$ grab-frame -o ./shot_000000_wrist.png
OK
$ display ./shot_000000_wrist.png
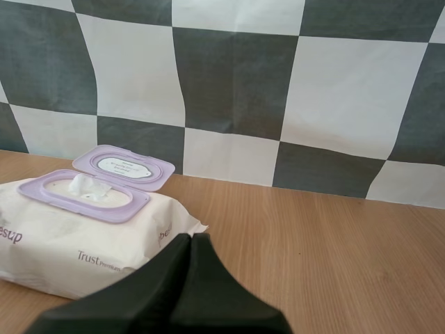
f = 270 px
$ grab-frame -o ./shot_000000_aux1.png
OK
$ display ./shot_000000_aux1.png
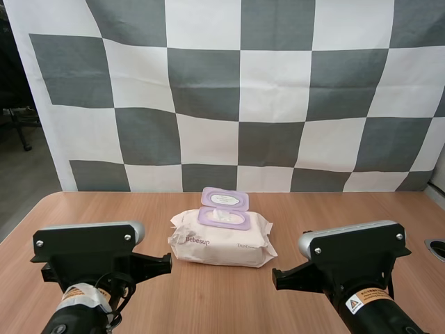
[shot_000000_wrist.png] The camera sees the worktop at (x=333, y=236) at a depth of thirty-seven centimetres.
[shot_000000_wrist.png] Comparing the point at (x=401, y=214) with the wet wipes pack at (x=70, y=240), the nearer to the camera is the wet wipes pack at (x=70, y=240).
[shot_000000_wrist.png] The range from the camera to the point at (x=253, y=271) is thirty centimetres.
